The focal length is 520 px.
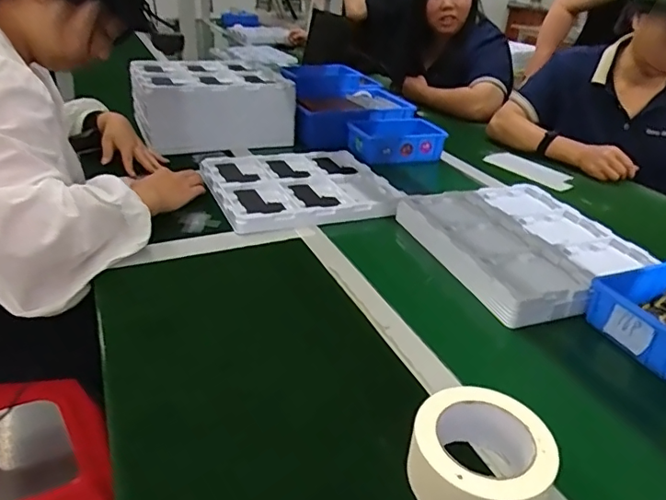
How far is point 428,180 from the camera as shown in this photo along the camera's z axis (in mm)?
1205

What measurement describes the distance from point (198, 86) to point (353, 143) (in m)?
0.363

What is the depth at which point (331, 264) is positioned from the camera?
0.728 m

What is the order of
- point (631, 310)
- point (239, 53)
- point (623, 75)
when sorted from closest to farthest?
point (631, 310) → point (623, 75) → point (239, 53)

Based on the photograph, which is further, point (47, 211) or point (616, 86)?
point (616, 86)

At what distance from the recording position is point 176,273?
705 millimetres

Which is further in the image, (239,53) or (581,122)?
(239,53)

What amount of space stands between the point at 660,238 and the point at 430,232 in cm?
40.1

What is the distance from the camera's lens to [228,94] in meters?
1.120

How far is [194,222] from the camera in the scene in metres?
0.827

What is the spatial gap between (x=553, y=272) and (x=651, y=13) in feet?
2.645

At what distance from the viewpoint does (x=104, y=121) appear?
1.083 m

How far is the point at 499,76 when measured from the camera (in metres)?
1.501

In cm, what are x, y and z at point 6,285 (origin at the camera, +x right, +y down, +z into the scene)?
(-43.8, 4.8, 69.5)

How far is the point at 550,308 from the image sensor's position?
2.108 feet

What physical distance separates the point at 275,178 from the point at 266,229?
0.180 metres

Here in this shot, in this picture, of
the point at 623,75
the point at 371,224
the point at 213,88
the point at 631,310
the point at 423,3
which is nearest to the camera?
the point at 631,310

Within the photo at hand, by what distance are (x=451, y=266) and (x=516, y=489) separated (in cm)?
36.6

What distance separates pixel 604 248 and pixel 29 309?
31.81 inches

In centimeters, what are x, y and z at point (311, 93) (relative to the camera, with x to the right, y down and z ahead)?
(-5.2, -37.6, 124.5)

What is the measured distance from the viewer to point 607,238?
785 millimetres

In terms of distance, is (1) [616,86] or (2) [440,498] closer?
(2) [440,498]

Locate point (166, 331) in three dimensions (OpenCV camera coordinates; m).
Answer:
(-0.196, 0.095, 0.606)
